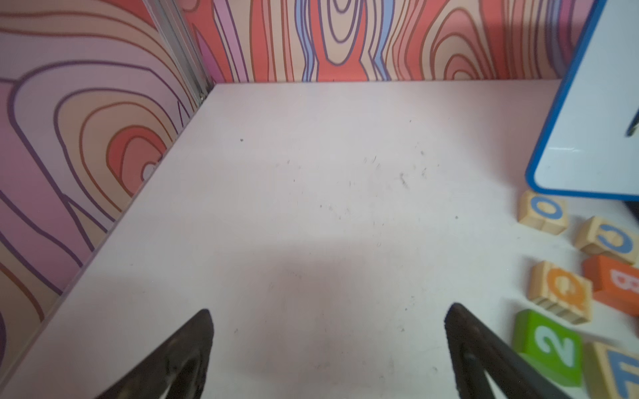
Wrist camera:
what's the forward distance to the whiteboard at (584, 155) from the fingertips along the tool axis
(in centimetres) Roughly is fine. 12 cm
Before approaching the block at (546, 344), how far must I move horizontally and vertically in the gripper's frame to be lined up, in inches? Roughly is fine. right: 6 in, then down: 2 in
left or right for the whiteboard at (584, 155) right
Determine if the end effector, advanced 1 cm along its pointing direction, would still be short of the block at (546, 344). yes
